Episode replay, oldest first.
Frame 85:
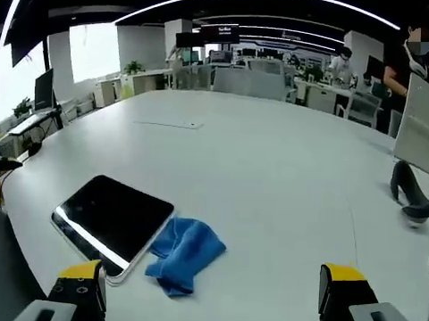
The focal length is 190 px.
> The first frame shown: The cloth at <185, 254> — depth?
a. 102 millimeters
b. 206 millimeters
b
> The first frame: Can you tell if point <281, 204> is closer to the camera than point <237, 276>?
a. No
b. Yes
a
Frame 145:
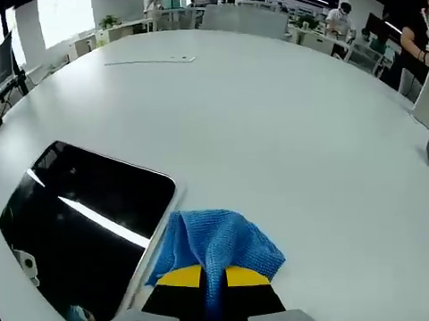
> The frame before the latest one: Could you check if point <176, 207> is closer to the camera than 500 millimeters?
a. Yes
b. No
a
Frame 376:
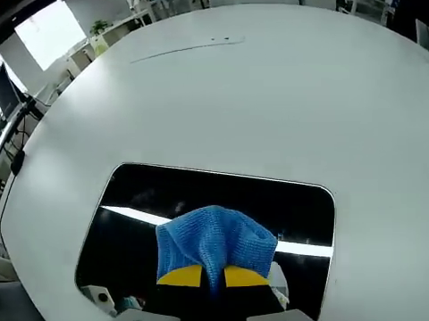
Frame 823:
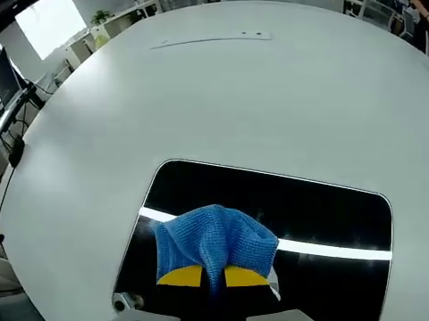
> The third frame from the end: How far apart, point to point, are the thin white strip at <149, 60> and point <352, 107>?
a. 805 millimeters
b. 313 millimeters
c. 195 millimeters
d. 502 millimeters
d
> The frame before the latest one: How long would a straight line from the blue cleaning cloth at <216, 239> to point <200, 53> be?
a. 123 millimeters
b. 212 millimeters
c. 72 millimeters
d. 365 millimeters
d
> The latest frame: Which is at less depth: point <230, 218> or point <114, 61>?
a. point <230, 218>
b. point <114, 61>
a
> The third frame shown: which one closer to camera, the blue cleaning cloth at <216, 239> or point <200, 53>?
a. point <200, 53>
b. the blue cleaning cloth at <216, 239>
b
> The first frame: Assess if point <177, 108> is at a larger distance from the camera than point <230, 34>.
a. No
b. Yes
a
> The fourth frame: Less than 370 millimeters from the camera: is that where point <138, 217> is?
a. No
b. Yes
b
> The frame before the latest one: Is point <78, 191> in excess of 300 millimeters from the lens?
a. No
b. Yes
a
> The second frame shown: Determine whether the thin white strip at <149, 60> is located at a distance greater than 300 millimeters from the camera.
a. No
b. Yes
b
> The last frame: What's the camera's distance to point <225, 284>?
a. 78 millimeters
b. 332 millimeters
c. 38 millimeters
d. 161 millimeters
a
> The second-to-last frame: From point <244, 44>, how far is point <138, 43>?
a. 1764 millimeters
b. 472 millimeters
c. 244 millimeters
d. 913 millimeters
b
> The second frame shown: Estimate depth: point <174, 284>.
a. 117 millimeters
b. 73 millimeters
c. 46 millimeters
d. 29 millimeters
b
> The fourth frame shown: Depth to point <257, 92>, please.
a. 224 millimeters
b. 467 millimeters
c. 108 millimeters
a
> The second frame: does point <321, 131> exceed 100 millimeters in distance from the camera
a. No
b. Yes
b
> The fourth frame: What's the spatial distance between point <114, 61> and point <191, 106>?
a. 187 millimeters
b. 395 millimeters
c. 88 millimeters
b
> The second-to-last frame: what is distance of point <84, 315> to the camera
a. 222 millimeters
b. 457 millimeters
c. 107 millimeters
c
